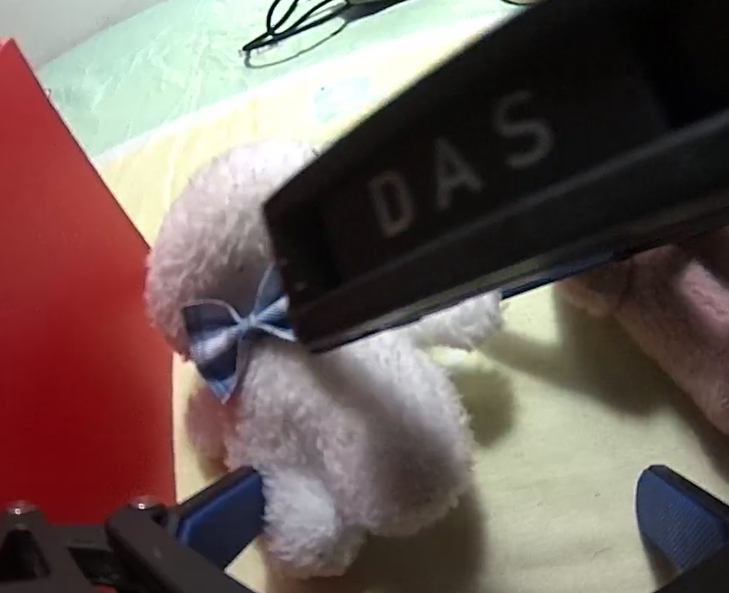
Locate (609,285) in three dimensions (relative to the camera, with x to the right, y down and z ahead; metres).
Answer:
(0.065, -0.003, 0.144)

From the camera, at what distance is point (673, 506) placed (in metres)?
0.102

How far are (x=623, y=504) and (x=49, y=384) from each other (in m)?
0.158

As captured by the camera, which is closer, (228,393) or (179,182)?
(228,393)

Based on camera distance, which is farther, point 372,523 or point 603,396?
point 603,396

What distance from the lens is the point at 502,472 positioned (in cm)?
15.2

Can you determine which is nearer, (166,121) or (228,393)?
(228,393)

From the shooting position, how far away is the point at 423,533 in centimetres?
14.8

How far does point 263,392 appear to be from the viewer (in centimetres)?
13.4

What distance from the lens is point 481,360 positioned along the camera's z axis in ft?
0.575

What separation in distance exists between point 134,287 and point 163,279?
0.217ft

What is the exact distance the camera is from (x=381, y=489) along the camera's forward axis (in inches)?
4.78

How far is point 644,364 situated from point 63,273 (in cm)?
17.8

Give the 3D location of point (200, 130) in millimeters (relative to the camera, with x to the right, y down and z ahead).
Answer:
(-95, -94, 311)

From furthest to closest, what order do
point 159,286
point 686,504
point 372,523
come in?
1. point 159,286
2. point 372,523
3. point 686,504

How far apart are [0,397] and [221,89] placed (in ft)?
0.873

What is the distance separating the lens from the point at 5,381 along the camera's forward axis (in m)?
0.118

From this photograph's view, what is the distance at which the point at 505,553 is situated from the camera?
0.138 m

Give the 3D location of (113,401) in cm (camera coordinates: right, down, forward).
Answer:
(-8.0, 3.1, 16.6)

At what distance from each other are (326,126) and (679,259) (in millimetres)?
187

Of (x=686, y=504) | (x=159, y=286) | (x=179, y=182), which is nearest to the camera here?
(x=686, y=504)

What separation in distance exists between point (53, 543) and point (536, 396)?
5.27 inches

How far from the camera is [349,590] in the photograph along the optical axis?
144 millimetres
